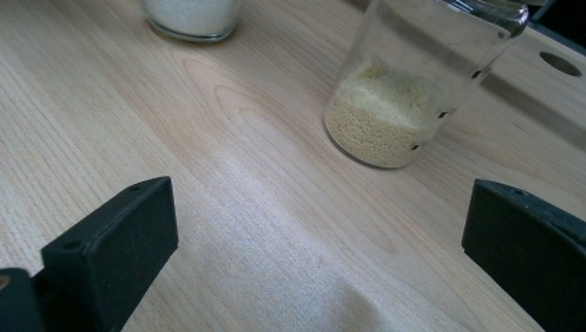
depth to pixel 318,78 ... 201 mm
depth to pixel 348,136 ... 153 mm
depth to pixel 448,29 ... 107 mm
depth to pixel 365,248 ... 128 mm
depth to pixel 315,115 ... 175 mm
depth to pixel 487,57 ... 113 mm
